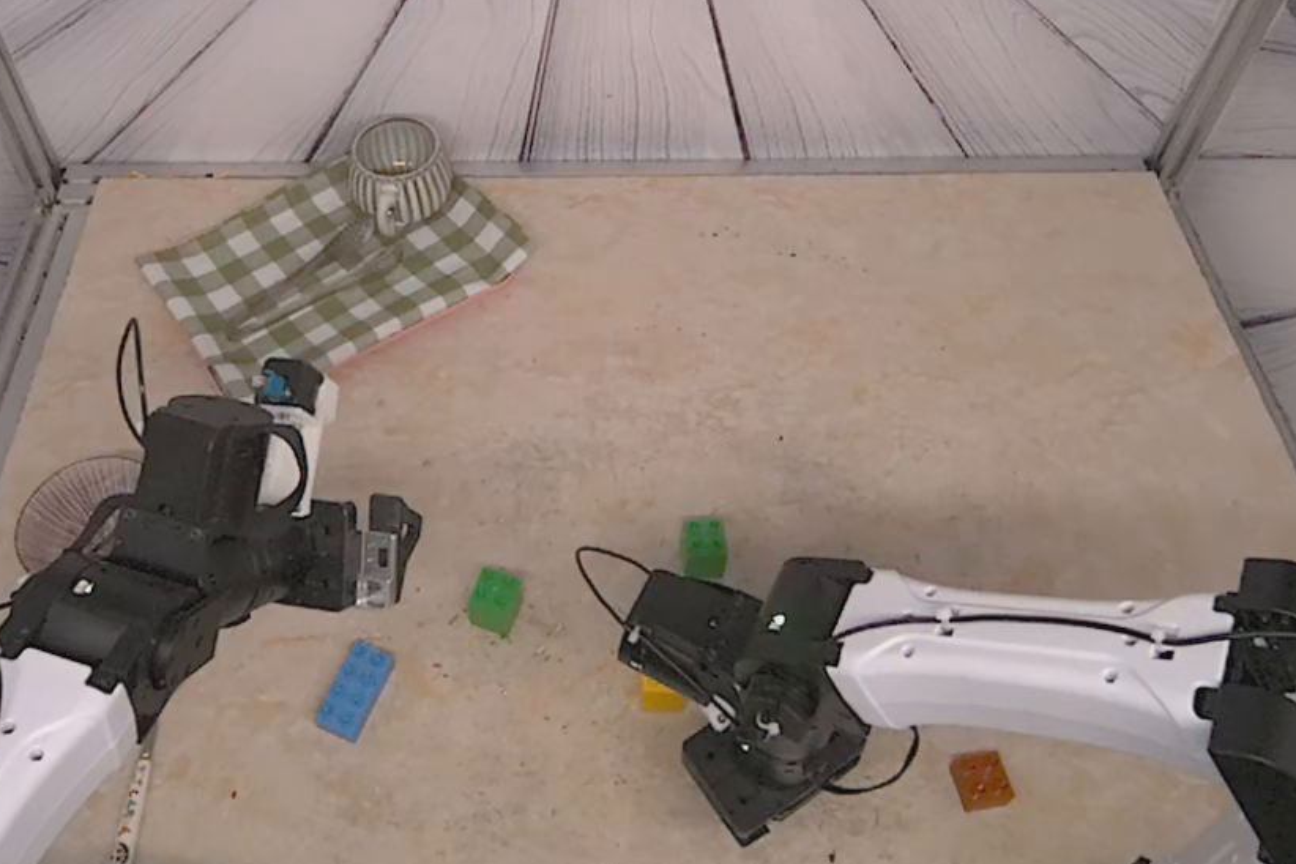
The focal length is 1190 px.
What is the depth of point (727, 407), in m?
1.051
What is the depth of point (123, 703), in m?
0.527
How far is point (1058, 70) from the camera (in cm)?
119.2
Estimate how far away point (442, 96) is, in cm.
120.8
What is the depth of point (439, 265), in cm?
114.5
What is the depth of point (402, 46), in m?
1.158
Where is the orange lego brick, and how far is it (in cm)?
(979, 779), 82.7 cm
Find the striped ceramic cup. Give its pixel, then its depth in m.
(401, 177), 1.131 m
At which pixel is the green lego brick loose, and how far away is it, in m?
(494, 596), 0.900 m
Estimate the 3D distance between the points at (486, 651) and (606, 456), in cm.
19.7
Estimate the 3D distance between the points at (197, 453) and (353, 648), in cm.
36.3
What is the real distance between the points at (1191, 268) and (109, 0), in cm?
106.6
